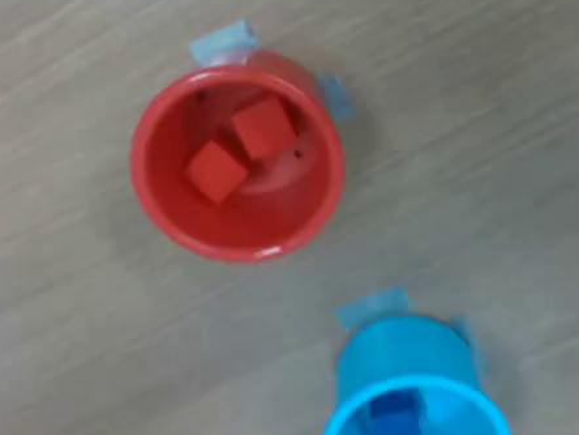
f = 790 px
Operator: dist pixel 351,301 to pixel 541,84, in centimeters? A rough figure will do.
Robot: About 16cm, straight-line.
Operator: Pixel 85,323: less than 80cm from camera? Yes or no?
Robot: yes
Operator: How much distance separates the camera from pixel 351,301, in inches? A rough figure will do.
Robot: The depth is 19in.
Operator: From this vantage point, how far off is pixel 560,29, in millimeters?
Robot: 394mm, roughly.
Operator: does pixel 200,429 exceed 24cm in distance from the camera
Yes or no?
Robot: yes
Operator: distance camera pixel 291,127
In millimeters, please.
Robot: Maybe 392mm.
